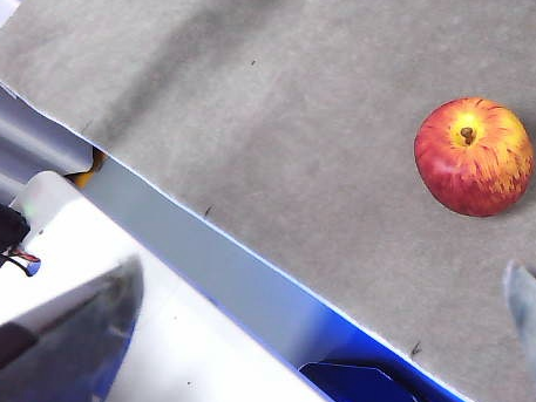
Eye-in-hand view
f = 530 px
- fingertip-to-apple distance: 203 mm.
